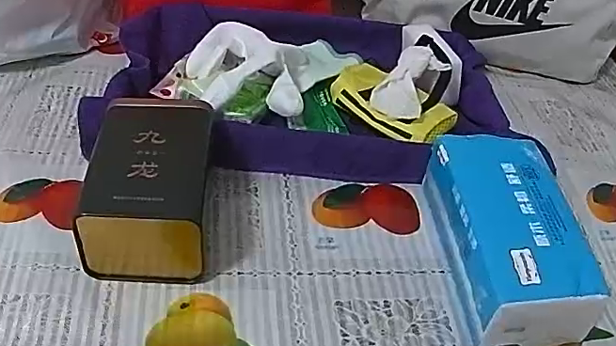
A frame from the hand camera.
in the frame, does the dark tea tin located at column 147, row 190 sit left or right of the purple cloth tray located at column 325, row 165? left
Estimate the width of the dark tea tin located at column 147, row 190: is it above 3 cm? Yes
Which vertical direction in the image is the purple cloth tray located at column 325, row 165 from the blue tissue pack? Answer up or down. up
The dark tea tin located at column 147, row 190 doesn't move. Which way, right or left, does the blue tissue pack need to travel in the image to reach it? left
